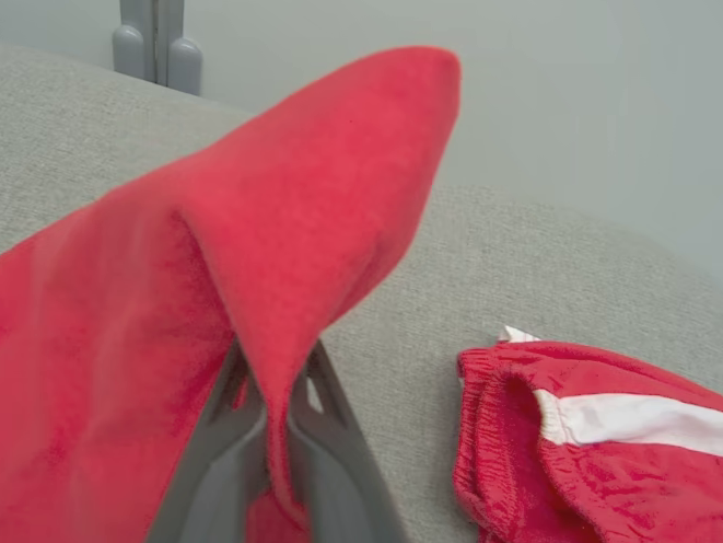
> Which is further into the scene, pixel (668, 4) or pixel (678, 191)?
pixel (678, 191)
> Quick one: depth of pixel (220, 94) in metres? Digits only.
0.677
> How far away does pixel (680, 42) sit from the point where this was shot in metres? Digits only.
0.610
> What distance separates pixel (700, 443) from the camera in metres? Digits only.
0.279
> Quick one: depth of pixel (60, 7) in metres? Digits only.
0.595
